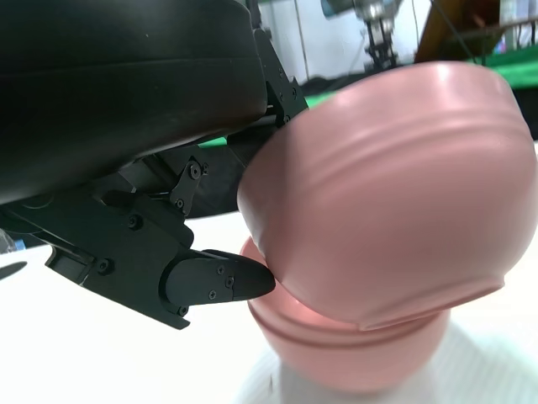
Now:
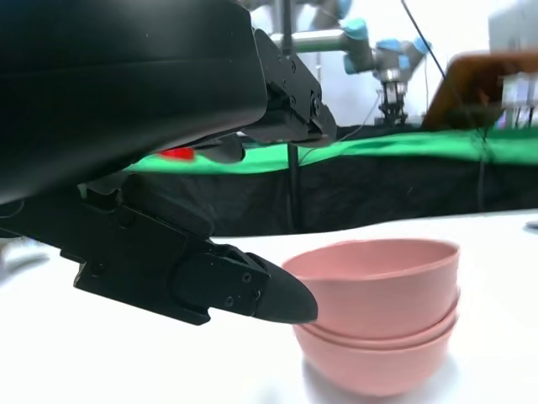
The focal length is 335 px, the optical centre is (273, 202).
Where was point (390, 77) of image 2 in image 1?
[373, 13]
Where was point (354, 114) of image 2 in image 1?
[339, 61]
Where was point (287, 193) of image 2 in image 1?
hidden
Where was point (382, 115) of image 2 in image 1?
[370, 60]
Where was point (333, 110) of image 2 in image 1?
[319, 62]
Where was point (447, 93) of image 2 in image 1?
[438, 21]
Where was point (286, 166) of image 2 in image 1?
hidden
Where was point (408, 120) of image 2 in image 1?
[399, 61]
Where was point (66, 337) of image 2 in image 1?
[31, 356]
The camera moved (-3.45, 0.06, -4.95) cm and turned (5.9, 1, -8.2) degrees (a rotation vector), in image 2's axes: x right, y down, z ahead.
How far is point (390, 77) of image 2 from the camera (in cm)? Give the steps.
Same point in image 1: (373, 13)
Lens distortion: small
With the camera's turn undone = (373, 13) rotated by (-5.9, -1, 8.2) degrees = (384, 71)
Disparity in x = 384 - 390 = -6 px, too small to triangulate
Estimated depth ≈ 116.4 cm
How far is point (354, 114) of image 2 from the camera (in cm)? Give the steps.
Same point in image 1: (339, 61)
Lens distortion: small
With the camera's turn undone = (339, 61) rotated by (-5.9, -1, 8.2) degrees = (347, 110)
Disparity in x = 347 - 354 = -7 px, too small to triangulate
Estimated depth ≈ 193.1 cm
